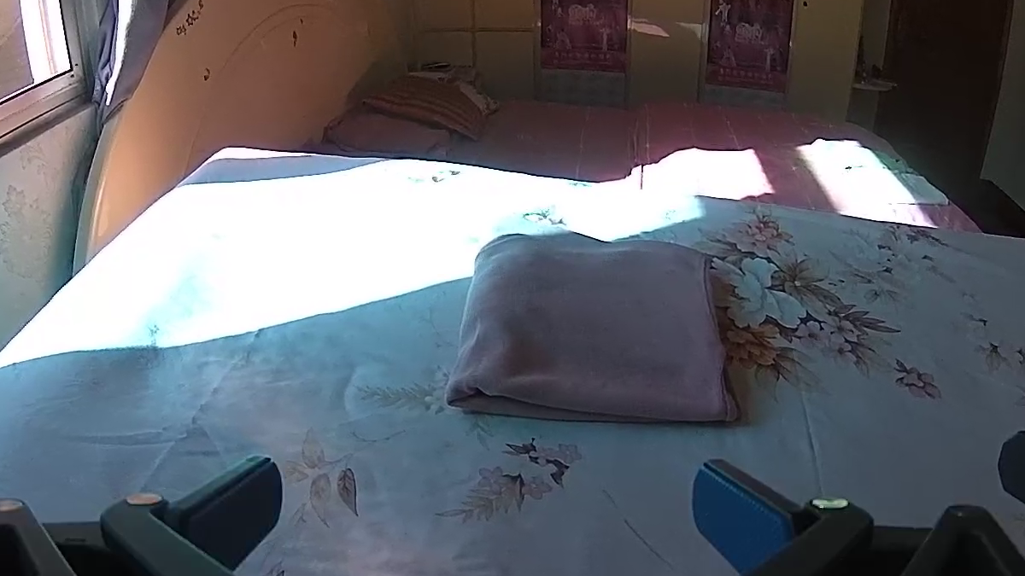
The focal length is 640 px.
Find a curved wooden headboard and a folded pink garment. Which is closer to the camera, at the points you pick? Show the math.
Curved wooden headboard: at (250, 60), depth ≈ 142.0 cm
Folded pink garment: at (596, 328), depth ≈ 56.5 cm
Comparison: 56.5 < 142.0
Answer: folded pink garment
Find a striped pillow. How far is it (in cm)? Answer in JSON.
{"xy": [430, 107], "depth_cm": 198.7}
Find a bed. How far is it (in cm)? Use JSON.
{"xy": [182, 418], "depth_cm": 50.5}
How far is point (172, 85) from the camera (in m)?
1.139
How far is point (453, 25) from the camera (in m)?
2.675
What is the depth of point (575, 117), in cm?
219.3
